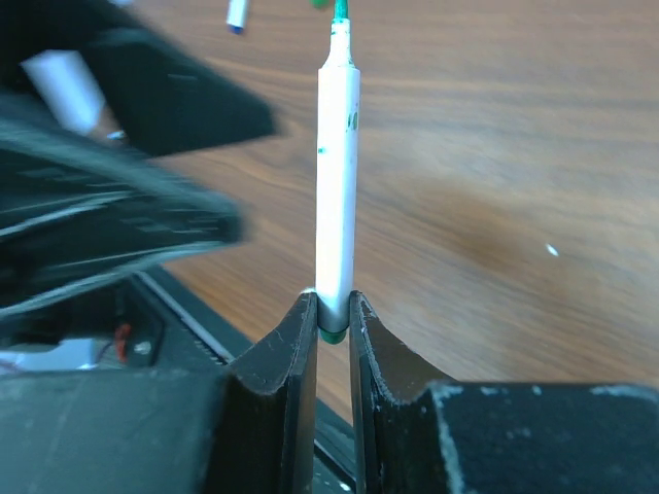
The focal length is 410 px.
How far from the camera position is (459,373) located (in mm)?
242

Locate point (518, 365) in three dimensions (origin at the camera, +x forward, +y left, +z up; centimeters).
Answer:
(22.3, -10.0, -6.2)

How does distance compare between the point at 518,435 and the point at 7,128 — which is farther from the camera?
the point at 7,128

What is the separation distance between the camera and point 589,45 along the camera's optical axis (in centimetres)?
21.9

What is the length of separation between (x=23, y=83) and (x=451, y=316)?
233 mm

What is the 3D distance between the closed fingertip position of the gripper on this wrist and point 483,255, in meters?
0.129

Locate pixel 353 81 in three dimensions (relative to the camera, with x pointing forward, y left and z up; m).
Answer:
(0.117, -0.005, 0.050)

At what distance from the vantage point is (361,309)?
12.4cm

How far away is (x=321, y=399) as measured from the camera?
0.990 feet

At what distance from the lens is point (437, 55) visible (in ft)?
0.901

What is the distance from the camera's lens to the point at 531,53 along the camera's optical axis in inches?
9.34

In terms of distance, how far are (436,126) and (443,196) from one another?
0.049 m

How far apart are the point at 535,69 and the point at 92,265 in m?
0.248

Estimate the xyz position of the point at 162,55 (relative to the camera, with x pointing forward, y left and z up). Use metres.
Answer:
(0.156, 0.068, 0.077)

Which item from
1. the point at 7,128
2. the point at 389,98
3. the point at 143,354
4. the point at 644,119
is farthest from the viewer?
the point at 143,354

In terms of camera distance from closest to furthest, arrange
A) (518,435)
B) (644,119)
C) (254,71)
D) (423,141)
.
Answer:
1. (518,435)
2. (644,119)
3. (423,141)
4. (254,71)

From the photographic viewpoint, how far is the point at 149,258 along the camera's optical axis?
12.2 cm

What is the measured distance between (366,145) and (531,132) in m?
0.115

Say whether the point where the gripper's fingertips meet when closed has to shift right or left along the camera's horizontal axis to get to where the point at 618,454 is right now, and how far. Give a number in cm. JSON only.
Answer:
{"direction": "right", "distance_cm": 2.2}

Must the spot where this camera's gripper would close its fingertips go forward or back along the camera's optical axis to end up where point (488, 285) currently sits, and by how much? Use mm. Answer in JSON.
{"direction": "forward", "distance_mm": 88}

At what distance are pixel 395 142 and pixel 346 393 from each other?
7.17 inches

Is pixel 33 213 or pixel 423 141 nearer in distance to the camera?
pixel 33 213

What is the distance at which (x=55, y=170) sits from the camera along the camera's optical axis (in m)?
0.104

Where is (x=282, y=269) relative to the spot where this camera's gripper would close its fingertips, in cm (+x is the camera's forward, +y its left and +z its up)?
(19.1, 4.5, 0.5)

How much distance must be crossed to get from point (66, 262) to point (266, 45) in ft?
1.102

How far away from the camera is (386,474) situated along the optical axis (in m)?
0.061

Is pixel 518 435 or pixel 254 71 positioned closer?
pixel 518 435
